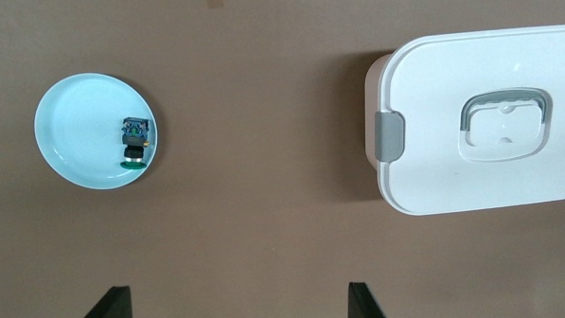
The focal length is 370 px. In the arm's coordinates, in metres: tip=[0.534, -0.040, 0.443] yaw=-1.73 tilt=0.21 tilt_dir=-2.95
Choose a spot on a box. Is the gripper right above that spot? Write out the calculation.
Box: at (475, 119)
Where the gripper would land: (238, 113)
Offset right in the picture: about 0.302 m
Offset up in the picture: about 0.009 m
Picture right, in the arm's axes = (cos(yaw), sin(yaw)) = (cos(-1.73), sin(-1.73)) = (-0.159, -0.987)
Picture up, in the arm's axes = (-sin(yaw), cos(yaw)) = (0.987, -0.159)
Move = offset right * picture right + offset up * picture up = 0.302 * (-0.159, -0.987) + 0.009 * (0.987, -0.159) = (-0.039, -0.300) m
New position = tip + move = (0.534, -0.040) + (-0.039, -0.300) = (0.495, -0.340) m
Length of the move = sqrt((-0.039)^2 + (-0.300)^2) = 0.303 m
Lined up (within 0.02 m)? 0.303 >= 0.02, so no
